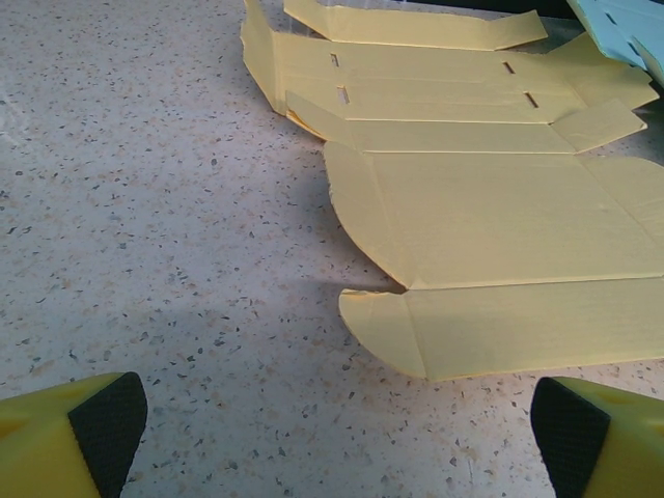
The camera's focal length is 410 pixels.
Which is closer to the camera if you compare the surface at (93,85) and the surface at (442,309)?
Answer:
Checking the surface at (93,85) against the surface at (442,309), the one with less depth is the surface at (442,309).
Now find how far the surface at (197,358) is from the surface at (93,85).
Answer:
distance from the surface at (93,85) to the surface at (197,358) is roughly 0.206 m
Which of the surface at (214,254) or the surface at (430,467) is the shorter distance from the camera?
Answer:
Looking at the surface at (214,254) and the surface at (430,467), the camera sits closer to the surface at (430,467).
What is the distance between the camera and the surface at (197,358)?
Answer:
The camera sees the surface at (197,358) at a depth of 0.161 m.
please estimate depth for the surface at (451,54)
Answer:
From the look of it, the surface at (451,54) is 0.314 m from the camera.
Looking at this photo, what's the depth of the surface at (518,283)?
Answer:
The surface at (518,283) is at a depth of 0.196 m.
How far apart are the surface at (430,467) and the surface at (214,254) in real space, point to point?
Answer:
A straight line from the surface at (430,467) to the surface at (214,254) would be 0.128 m long.
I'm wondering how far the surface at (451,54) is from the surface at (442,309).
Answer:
The actual distance between the surface at (442,309) and the surface at (451,54) is close to 0.231 m.
